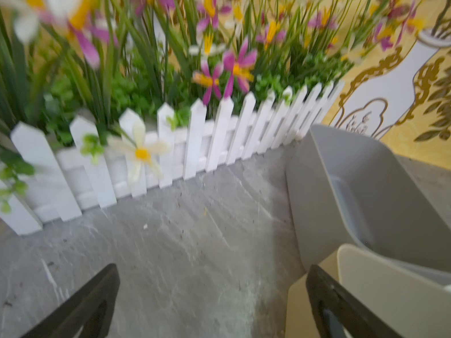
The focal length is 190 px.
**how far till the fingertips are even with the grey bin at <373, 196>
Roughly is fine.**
8in

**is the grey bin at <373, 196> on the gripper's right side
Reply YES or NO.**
YES

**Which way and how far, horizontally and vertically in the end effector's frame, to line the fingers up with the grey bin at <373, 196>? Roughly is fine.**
10in right, 4in down

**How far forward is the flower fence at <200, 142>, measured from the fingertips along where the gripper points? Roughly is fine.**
7in

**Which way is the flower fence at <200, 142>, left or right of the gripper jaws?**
left

